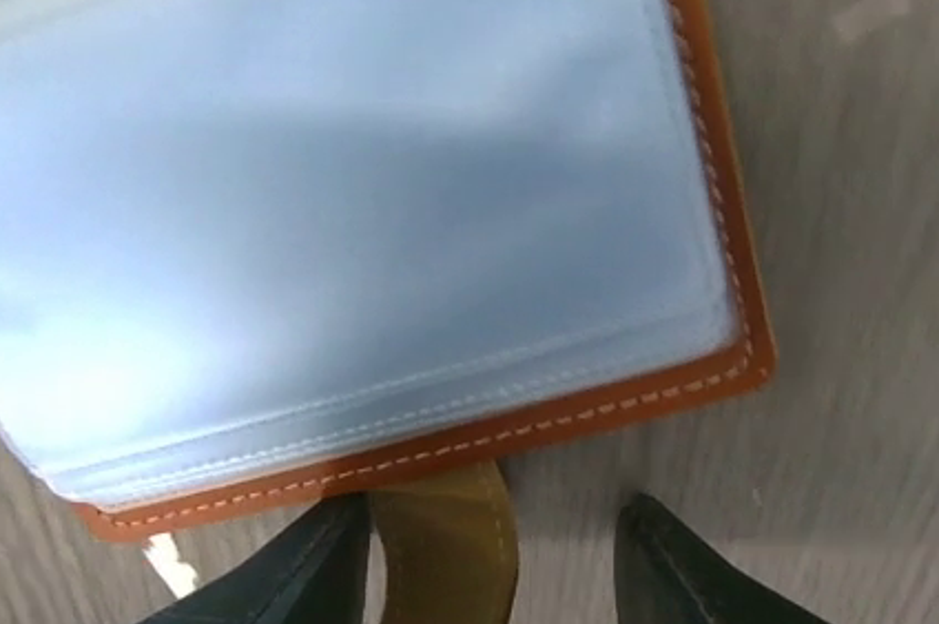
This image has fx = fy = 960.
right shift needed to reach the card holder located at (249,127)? No.
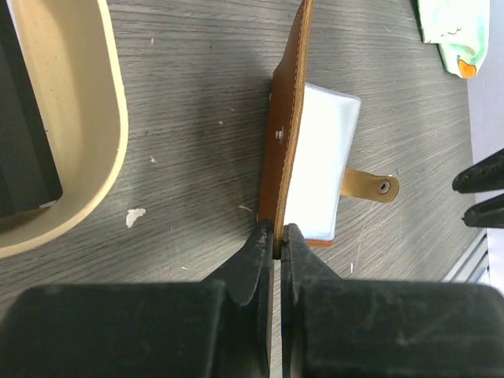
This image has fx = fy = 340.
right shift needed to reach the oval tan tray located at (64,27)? No.
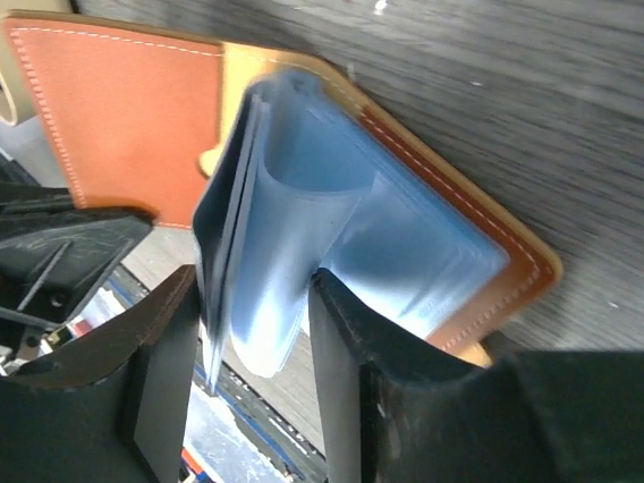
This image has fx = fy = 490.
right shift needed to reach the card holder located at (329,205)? Yes.
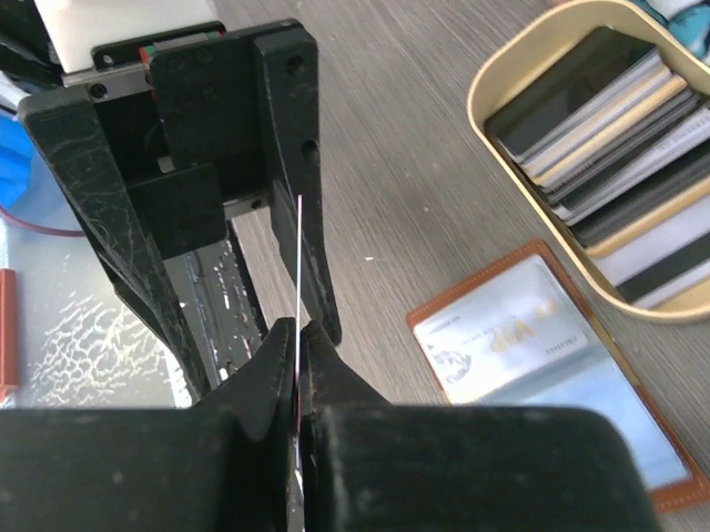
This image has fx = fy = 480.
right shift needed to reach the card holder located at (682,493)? Yes.
